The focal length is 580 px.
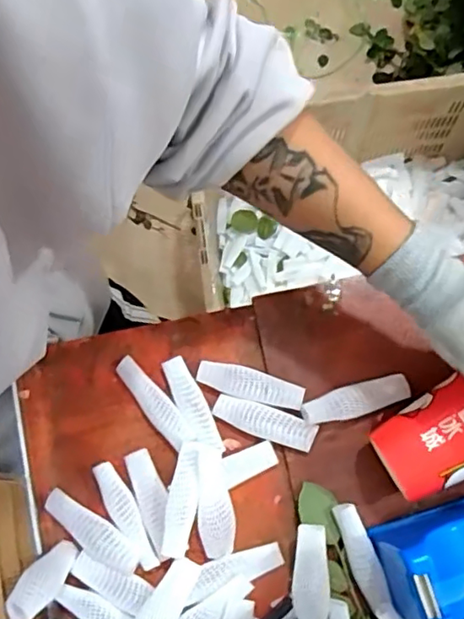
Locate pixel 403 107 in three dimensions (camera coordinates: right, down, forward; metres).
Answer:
(0.326, -0.382, 1.123)

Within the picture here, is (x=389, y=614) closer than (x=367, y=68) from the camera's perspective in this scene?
Yes

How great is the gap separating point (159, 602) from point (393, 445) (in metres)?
0.220

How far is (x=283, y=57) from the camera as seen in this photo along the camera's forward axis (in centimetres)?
36.9

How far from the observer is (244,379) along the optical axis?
18.82 inches

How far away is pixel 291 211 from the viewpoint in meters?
0.386

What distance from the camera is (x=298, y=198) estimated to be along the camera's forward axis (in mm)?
375

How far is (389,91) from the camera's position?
1088 millimetres

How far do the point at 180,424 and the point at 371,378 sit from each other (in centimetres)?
16.4

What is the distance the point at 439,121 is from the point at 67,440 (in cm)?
103.5

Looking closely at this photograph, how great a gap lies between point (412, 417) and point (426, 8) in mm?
1349

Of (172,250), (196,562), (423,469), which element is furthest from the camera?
(172,250)

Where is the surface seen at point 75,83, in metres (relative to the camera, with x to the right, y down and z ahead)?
(-0.057, -0.082, 0.219)

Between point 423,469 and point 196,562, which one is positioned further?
point 196,562

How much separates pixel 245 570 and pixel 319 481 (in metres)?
0.092

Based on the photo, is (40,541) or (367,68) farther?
(367,68)

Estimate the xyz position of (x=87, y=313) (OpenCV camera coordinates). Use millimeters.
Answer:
(-139, 5, 566)

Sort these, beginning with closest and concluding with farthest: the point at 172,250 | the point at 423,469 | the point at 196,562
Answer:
the point at 423,469, the point at 196,562, the point at 172,250

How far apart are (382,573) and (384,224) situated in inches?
10.16

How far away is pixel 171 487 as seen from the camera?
45.5 cm

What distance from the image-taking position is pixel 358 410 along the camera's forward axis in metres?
0.469

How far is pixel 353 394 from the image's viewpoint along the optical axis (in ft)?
1.537

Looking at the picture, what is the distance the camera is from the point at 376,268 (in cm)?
38.5
